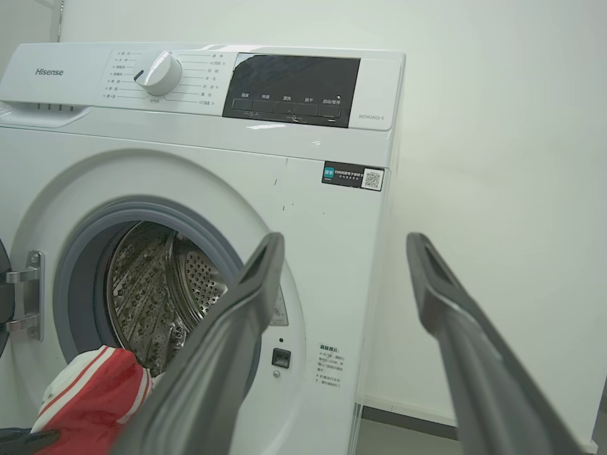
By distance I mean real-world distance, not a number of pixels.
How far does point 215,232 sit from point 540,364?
39.03 inches

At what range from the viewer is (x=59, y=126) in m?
0.473

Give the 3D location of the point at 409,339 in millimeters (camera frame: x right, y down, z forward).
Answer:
(332, 355, 955)

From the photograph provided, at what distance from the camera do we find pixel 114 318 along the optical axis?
0.614 meters

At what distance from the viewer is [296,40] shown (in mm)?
1002

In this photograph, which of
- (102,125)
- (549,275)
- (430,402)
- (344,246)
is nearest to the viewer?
(344,246)

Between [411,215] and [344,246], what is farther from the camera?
[411,215]

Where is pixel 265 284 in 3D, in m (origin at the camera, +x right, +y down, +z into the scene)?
(-0.011, 0.016, 0.093)

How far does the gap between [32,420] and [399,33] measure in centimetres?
122.9

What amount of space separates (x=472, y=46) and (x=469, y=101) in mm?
163

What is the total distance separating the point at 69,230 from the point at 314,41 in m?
0.882

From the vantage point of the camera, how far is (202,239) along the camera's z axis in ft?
1.377

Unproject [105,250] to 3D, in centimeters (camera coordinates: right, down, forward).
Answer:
(-32.9, 3.9, 55.7)

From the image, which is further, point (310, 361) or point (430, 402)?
point (430, 402)

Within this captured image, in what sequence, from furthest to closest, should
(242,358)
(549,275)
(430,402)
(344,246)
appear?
(430,402)
(549,275)
(344,246)
(242,358)

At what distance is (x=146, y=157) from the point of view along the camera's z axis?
0.439 meters

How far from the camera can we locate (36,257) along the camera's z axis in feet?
1.702

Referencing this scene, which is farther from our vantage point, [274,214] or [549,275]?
[549,275]

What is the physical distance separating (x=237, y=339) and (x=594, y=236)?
108.2cm

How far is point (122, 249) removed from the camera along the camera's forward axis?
0.599 metres

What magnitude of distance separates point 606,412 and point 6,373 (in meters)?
1.782

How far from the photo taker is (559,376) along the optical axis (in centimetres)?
81.6

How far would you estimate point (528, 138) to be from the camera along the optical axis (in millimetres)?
818
